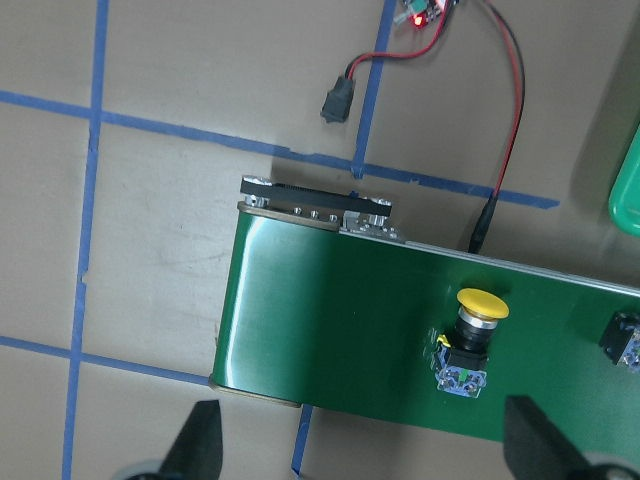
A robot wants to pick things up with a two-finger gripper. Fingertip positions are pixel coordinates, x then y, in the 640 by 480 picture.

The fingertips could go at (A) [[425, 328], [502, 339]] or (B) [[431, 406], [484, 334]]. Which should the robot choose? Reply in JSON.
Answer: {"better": "A", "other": "finger_hits_object"}

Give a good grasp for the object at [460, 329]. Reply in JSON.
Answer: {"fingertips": [[427, 331], [496, 347]]}

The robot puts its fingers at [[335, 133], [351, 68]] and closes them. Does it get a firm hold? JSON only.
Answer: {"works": true}

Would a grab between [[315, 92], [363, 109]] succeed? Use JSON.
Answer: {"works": true}

